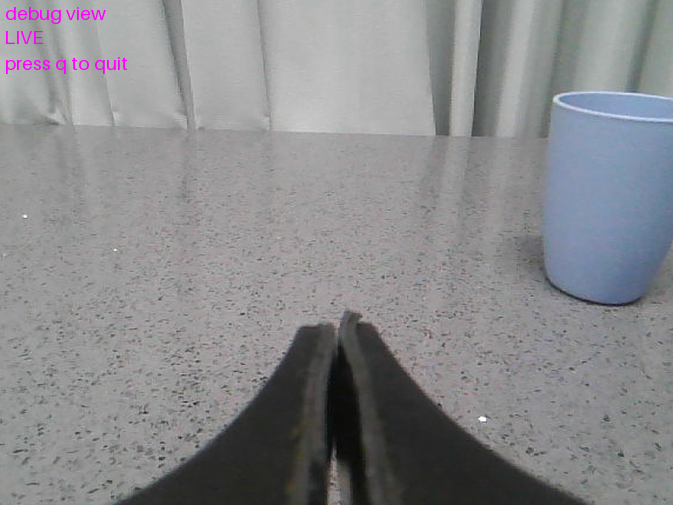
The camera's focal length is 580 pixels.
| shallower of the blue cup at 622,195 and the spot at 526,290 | the blue cup at 622,195 |
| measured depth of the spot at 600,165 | 11.1 inches |
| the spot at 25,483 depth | 7.9 inches |
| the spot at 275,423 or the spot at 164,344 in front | the spot at 275,423 |
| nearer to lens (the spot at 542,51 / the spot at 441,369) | the spot at 441,369 |
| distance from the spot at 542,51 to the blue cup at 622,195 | 17.4 inches |
